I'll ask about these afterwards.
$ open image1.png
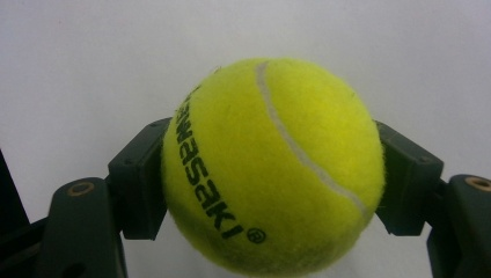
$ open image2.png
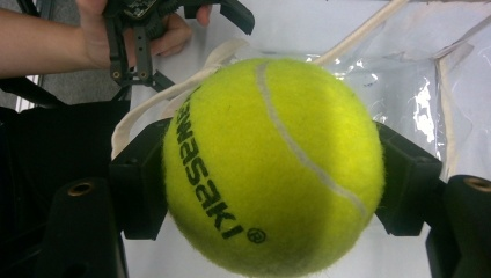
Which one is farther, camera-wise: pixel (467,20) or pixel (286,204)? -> Pixel (467,20), it's more distant.
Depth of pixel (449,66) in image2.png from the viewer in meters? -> Maybe 0.301 metres.
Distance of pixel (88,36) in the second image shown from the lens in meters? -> It's about 0.247 metres away.
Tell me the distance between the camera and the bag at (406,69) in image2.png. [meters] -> About 0.310 metres.
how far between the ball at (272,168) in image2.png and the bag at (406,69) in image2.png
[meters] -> Roughly 0.328 metres.
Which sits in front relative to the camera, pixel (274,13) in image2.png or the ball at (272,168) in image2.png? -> Looks like the ball at (272,168) in image2.png.
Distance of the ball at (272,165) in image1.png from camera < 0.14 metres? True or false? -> True.
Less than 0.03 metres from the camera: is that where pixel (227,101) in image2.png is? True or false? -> False.
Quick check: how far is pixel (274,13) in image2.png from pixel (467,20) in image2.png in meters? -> Looks like 0.238 metres.
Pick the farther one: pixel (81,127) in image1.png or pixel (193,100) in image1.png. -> Looks like pixel (81,127) in image1.png.
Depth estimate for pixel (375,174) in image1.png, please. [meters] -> That's 0.070 metres.
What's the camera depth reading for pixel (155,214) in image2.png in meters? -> It's about 0.080 metres away.
